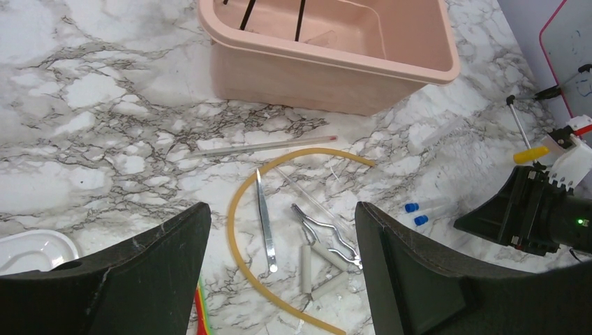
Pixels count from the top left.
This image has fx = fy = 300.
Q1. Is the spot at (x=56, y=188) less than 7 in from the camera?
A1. No

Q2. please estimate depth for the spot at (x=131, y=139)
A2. Around 338 mm

